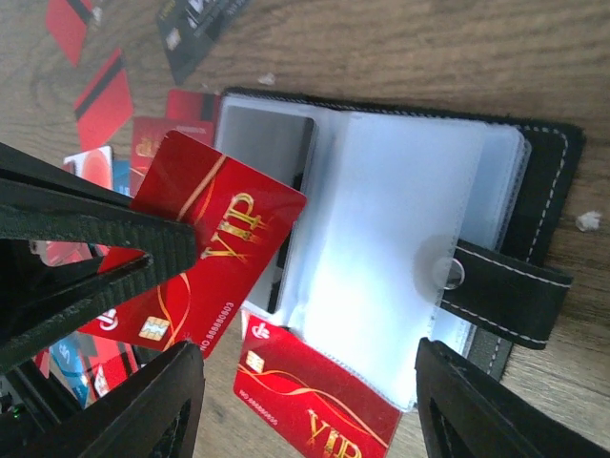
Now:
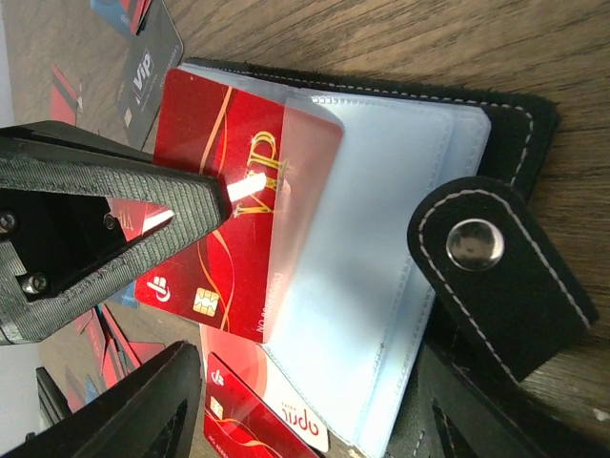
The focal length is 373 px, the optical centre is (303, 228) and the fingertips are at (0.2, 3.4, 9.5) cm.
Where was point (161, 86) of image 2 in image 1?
[229, 15]
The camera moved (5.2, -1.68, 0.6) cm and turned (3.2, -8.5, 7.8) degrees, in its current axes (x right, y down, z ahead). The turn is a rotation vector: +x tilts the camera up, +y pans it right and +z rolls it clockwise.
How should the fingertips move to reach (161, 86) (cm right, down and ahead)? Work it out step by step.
Match in image 1: (229, 15)
Lens distortion: small
Corrected for the turn = (229, 15) rotated by (-3.2, 8.5, -7.8) degrees = (261, 54)
Parallax in x = 261 - 161 = 100 px
Pixels from centre = 261 - 303 = -42 px
Depth = (focal length · move right - pixels from centre · move ahead) / parallax = (373 · 5.2 - (-42) · 0.6) / 100 = (1939.6 - (-25.2)) / 100 = 1964.8 / 100 = 19.6 cm
Right of the camera = (x - centre x) · depth / focal length = (161 - 303) · 19.6 / 373 = -7.5 cm
Down from the camera = (y - centre y) · depth / focal length = (86 - 228) · 19.6 / 373 = -7.5 cm
Offset = (right, down, depth) - fingertips = (-7.5, -7.5, 19.6) - (0.2, 3.4, 9.5) = (-7.7, -10.9, 10.1) cm
Between the fingers? no
